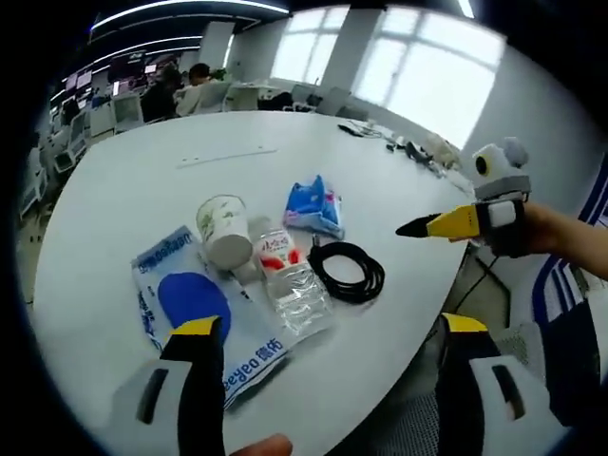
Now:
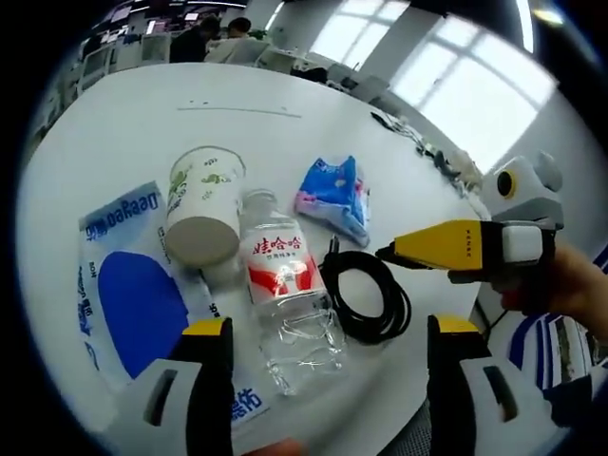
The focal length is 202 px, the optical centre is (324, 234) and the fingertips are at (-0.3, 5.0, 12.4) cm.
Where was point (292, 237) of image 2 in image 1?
[282, 237]
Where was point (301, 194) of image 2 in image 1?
[287, 212]
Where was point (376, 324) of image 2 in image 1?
[362, 289]
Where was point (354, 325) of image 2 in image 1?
[342, 292]
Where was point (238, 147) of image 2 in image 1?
[236, 189]
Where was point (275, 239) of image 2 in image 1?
[272, 241]
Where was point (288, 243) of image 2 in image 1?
[281, 241]
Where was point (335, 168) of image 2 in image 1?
[309, 187]
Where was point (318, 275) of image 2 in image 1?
[307, 263]
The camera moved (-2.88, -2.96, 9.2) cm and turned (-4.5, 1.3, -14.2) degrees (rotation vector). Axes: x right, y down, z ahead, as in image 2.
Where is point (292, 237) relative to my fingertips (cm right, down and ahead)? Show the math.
Same point in image 1: (282, 237)
Lens distortion: small
Corrected for the turn = (282, 237) rotated by (4.5, -1.3, 14.2) degrees = (280, 210)
Disparity in y = 210 - 237 = -27 px
Pixels from centre = 210 - 234 = -24 px
Depth = (focal length * move down - pixels from centre * move ahead) / disparity = (202 * (-2.96) - (-24) * 9.2) / (-27) = (-597.92 - (-220.8)) / (-27) = -377.12 / (-27) = 14.0 cm
Right of the camera = (x - centre x) * depth / focal length = (292 - 324) * 14.0 / 202 = -2.2 cm
Down from the camera = (y - centre y) * depth / focal length = (237 - 234) * 14.0 / 202 = 0.2 cm
Offset = (right, down, depth) - fingertips = (-2.2, 0.2, 14.0) - (-0.3, 5.0, 12.4) = (-1.9, -4.8, 1.6) cm
Would closing now pinch that exact spot? no
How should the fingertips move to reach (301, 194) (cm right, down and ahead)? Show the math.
Same point in image 1: (287, 212)
Lens distortion: small
Corrected for the turn = (287, 212) rotated by (4.5, -1.3, 14.2) degrees = (290, 187)
Disparity in x = 290 - 301 = -11 px
Pixels from centre = 290 - 324 = -34 px
Depth = (focal length * move right - pixels from centre * move ahead) / disparity = (202 * (-2.88) - (-34) * 9.2) / (-11) = (-581.76 - (-312.8)) / (-11) = -268.96 / (-11) = 24.5 cm
Right of the camera = (x - centre x) * depth / focal length = (301 - 324) * 24.5 / 202 = -2.8 cm
Down from the camera = (y - centre y) * depth / focal length = (194 - 234) * 24.5 / 202 = -4.9 cm
Offset = (right, down, depth) - fingertips = (-2.8, -4.9, 24.5) - (-0.3, 5.0, 12.4) = (-2.5, -9.9, 12.1) cm
Would closing now pinch that exact spot? no
